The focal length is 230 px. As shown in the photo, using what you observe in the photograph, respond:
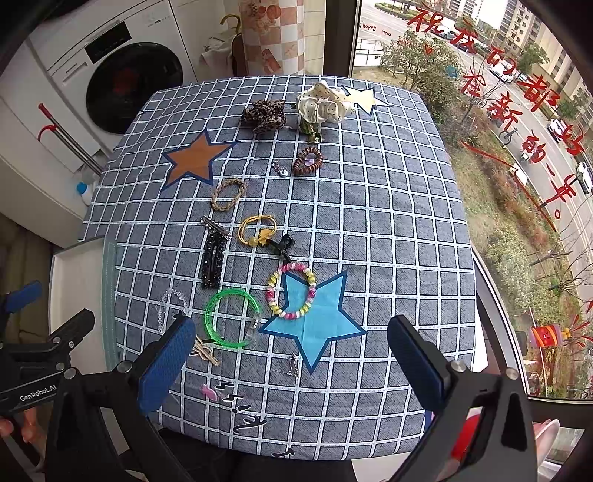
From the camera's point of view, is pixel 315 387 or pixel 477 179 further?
pixel 477 179

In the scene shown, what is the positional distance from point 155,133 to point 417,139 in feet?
1.923

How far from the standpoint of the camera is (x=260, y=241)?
317 mm

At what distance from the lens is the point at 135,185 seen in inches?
14.68

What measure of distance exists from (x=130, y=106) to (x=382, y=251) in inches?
48.49

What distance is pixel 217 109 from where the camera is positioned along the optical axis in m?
0.427

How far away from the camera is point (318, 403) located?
0.249 m

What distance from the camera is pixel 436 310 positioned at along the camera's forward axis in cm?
27.9

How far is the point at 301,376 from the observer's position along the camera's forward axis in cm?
26.4

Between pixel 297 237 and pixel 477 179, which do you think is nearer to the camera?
pixel 297 237

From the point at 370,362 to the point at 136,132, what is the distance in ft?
2.311

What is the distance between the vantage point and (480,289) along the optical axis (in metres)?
0.640

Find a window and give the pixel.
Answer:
[519, 111]

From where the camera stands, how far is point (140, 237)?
335mm

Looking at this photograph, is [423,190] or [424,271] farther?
[423,190]

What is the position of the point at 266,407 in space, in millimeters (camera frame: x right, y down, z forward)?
(-31, 203, 250)

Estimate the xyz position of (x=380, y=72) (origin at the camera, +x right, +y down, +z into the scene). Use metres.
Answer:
(0.901, -1.808, 1.625)

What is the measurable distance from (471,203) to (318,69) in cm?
123.6
